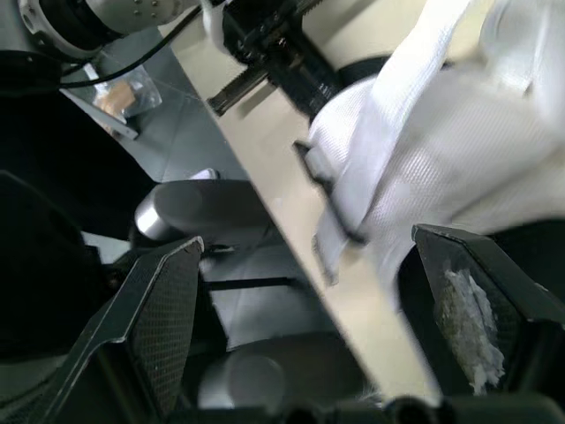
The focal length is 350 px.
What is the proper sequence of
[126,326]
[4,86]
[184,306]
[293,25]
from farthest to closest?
[4,86], [293,25], [184,306], [126,326]

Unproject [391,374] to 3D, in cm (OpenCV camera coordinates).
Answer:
(5.7, 8.6, 18.1)

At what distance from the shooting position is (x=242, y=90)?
0.246 meters

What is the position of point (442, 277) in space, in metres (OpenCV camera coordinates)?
(0.040, 0.017, 0.087)

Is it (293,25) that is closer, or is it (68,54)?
(293,25)

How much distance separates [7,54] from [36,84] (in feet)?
0.086

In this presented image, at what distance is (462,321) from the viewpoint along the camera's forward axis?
7.7 centimetres

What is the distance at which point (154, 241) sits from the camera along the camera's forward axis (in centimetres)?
42.6

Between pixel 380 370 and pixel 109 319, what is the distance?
0.162 metres

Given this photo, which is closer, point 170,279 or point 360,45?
point 170,279

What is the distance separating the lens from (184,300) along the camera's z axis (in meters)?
0.088

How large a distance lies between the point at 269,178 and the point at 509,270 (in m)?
0.200

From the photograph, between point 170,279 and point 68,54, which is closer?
point 170,279

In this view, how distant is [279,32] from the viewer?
200mm

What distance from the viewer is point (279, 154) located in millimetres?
262

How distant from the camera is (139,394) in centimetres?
6.4

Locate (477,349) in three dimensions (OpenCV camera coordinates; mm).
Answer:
(41, 29, 72)

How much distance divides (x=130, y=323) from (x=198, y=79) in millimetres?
303

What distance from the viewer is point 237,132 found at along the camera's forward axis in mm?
281

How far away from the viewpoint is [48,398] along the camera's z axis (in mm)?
54

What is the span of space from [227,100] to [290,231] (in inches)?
4.21

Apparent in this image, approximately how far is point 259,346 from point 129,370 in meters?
0.324

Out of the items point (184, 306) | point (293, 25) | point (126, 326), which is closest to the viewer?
point (126, 326)
